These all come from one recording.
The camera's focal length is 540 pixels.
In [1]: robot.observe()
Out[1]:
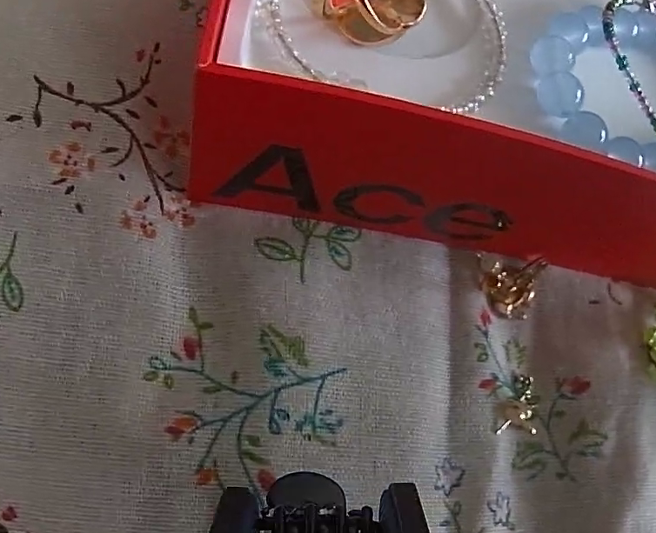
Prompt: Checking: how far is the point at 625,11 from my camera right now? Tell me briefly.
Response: The depth is 161 millimetres.

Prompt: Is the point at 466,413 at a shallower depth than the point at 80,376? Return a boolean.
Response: false

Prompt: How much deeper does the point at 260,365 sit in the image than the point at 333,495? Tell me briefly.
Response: About 25 millimetres.

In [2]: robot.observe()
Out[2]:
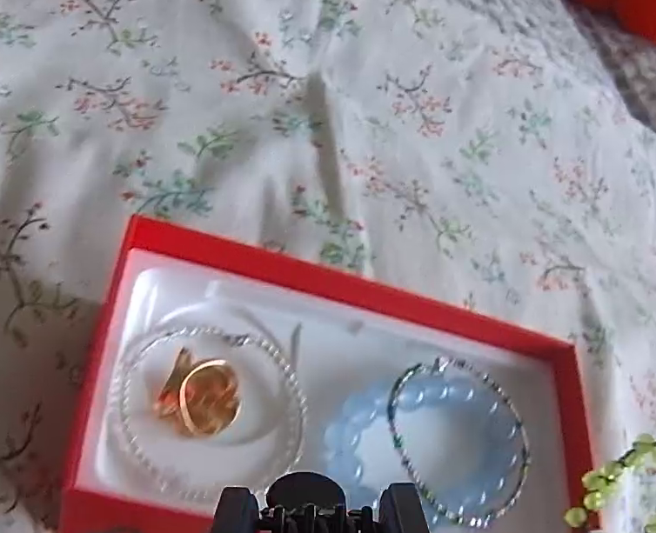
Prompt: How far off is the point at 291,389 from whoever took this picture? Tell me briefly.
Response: It's roughly 214 millimetres from the lens.

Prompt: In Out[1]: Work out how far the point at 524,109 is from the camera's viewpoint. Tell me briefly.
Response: Approximately 147 millimetres.

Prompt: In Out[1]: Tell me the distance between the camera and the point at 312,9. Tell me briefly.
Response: Approximately 144 millimetres.

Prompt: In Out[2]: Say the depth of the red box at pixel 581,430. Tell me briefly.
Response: Approximately 228 millimetres.

